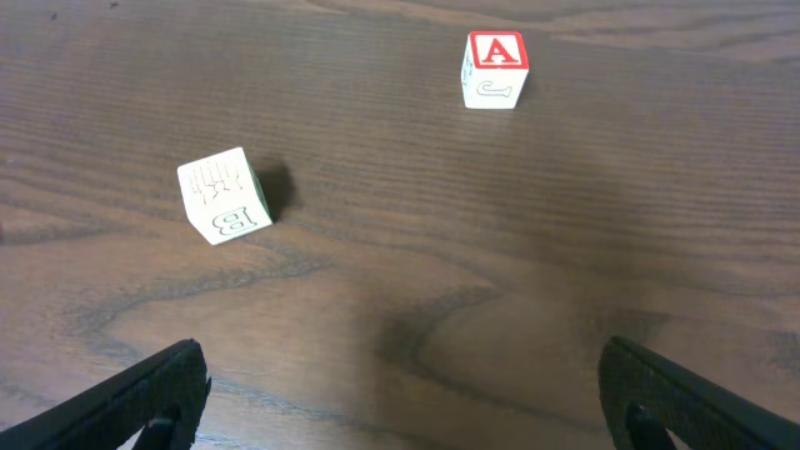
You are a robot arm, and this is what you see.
In the wrist camera, up or down from the end effector centerline, how far is the white block near x=220, y=188? Roughly is fine. Answer: up 1 cm
Along the viewing direction, how far away is the white block near x=220, y=188? Roughly is fine. Answer: 18 cm
Estimate the left/right move needed to align the gripper with the white block near x=220, y=188. Roughly is fine. Answer: left 8 cm
